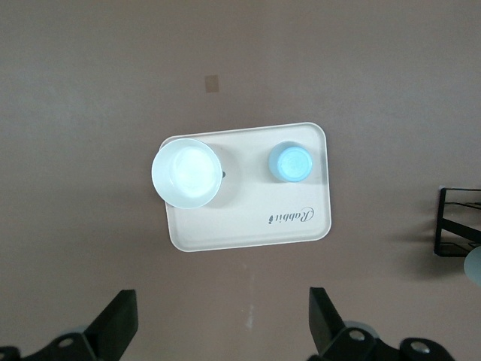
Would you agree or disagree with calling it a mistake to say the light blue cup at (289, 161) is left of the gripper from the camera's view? agree
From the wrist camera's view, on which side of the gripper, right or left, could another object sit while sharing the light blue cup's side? right
